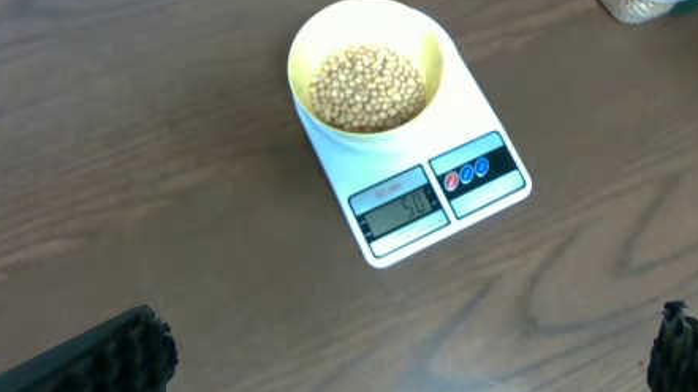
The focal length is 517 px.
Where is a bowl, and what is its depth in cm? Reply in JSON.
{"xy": [367, 8], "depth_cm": 40.7}
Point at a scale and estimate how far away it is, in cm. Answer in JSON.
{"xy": [342, 187], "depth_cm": 41.5}
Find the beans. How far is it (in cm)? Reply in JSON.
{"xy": [366, 87], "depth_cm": 41.8}
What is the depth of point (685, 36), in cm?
51.1
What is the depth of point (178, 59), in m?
0.474
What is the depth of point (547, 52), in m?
0.496
